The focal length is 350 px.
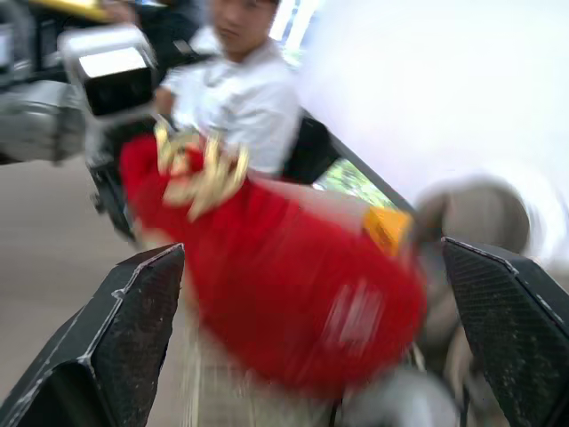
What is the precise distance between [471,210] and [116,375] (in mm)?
236

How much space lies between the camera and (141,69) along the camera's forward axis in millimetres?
214

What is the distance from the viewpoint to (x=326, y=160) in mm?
900

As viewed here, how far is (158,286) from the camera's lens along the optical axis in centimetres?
8.4

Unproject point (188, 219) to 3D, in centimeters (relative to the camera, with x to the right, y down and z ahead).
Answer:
(-4.5, 0.2, 16.1)

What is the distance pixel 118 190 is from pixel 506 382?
21.7 cm

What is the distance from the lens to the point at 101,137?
230 mm

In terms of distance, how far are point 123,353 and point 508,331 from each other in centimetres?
7.9

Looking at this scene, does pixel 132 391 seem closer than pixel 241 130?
Yes

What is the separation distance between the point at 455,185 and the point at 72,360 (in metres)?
0.25

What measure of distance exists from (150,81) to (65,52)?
48mm

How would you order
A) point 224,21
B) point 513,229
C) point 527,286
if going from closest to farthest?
point 527,286 → point 513,229 → point 224,21

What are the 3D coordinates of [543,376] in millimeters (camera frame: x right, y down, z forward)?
(48, 30, 63)

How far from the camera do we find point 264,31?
851 mm

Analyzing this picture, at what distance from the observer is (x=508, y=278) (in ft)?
0.24

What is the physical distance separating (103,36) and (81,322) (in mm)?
207

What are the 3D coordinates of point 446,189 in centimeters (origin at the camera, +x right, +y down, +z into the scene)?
(11.6, -1.9, 24.5)

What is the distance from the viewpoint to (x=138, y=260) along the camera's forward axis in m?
0.08

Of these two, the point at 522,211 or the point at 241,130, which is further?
the point at 241,130

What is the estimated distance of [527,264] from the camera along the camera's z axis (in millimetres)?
75

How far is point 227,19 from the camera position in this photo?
2.663ft

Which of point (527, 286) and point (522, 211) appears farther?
point (522, 211)

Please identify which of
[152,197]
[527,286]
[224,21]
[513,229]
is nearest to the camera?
[527,286]
